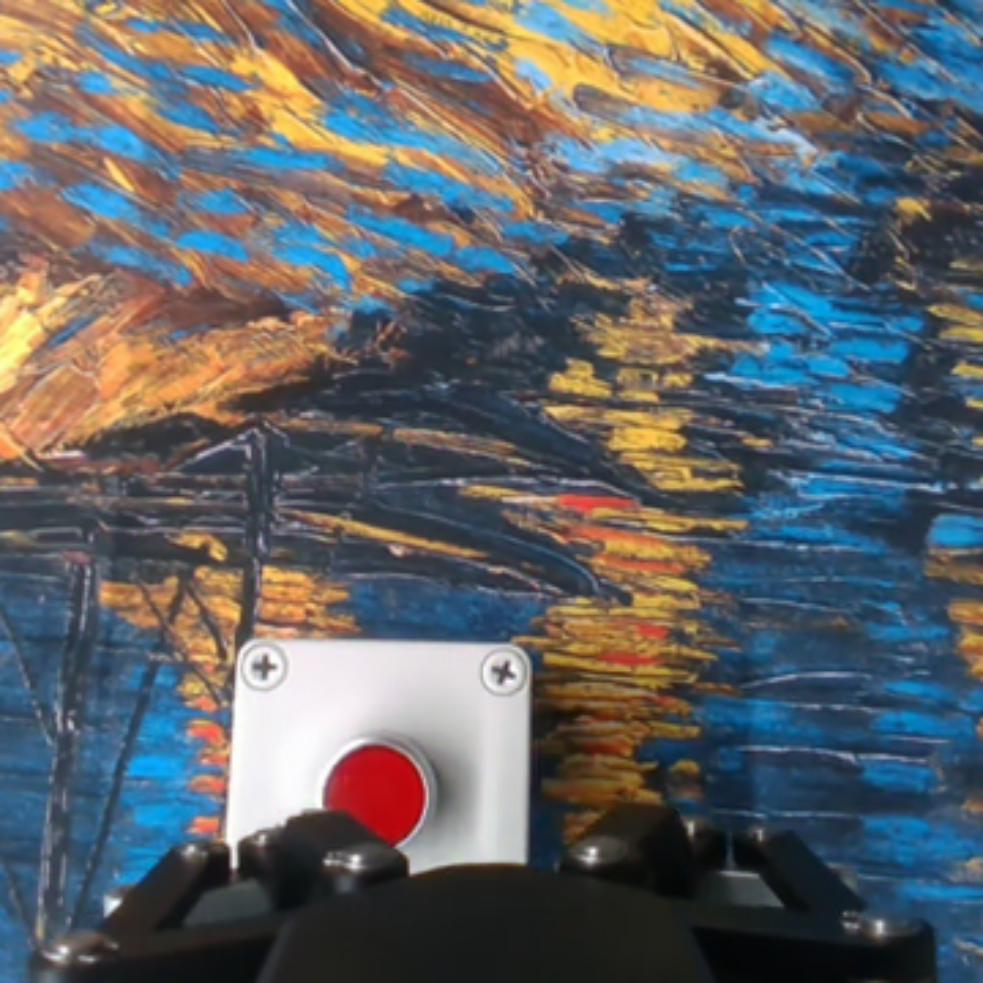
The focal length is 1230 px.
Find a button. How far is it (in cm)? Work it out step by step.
Pixel: (378, 782)
Edges: (338, 763), (425, 814)
Size in pixels = √((425 - 338)² + (814 - 763)²) = 101 px
True size ≈ 2.2 cm
Depth = focal length × true size / size in pixels = 1230 × 2.2 / 101 = 26.8 cm
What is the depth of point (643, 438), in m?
0.37
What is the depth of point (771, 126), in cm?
38.6
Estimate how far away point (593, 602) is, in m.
0.36
